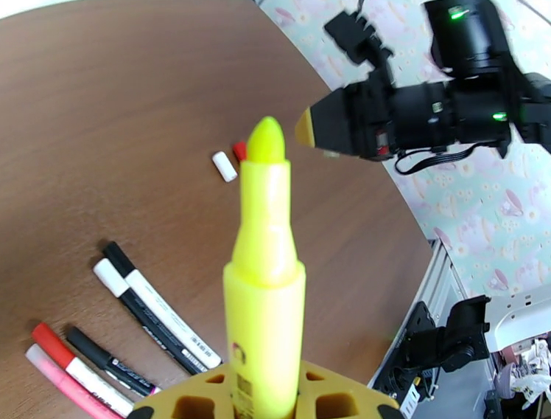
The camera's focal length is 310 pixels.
Question: Find the distance between the spot at (93,287) and the camera. Answer in mm.
Answer: ~217 millimetres

Question: Distance of the yellow pen located at (262,278) from the lens? Answer in mm.
Answer: ~50 millimetres

Question: Which of the spot at (135,195) and the spot at (129,45) is at the front, depth-wise?
Answer: the spot at (135,195)

Question: What is the distance between the camera and the spot at (311,73)? Answer in mm.
Answer: ~580 millimetres

Question: Say the depth of the spot at (40,192). Answer in mm.
Answer: ~215 millimetres

Question: Give me the depth of the spot at (61,9). Answer in mm.
Answer: ~291 millimetres

Question: please estimate depth for the spot at (512,115)
Answer in mm.
Answer: ~180 millimetres

